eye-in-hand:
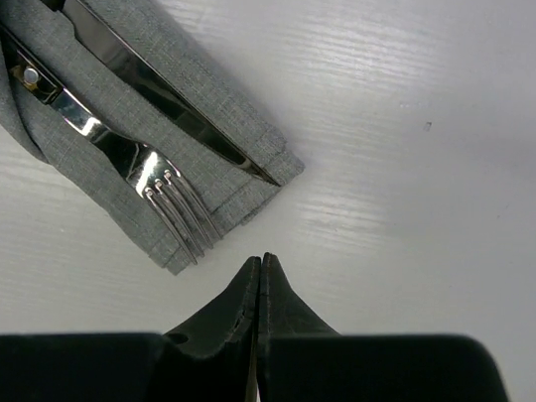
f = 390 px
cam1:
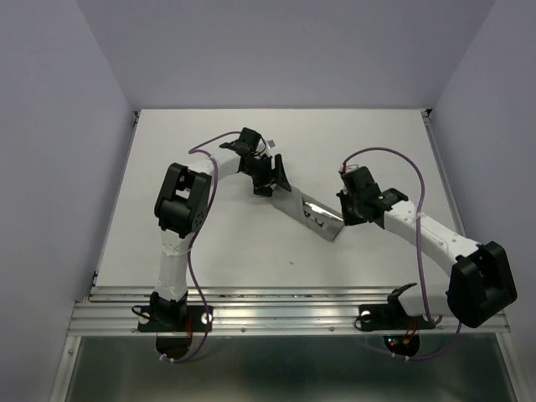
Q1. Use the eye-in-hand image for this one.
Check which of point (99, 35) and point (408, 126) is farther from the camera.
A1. Point (408, 126).

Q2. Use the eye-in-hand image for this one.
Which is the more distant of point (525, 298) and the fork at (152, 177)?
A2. Point (525, 298).

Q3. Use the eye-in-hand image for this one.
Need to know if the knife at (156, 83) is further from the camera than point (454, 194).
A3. No.

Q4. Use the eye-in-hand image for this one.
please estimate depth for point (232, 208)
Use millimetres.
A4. Approx. 196 mm.

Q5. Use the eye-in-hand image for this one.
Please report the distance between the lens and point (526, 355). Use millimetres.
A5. Approx. 253 mm.

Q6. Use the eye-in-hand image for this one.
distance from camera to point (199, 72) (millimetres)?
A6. Approx. 171 mm.

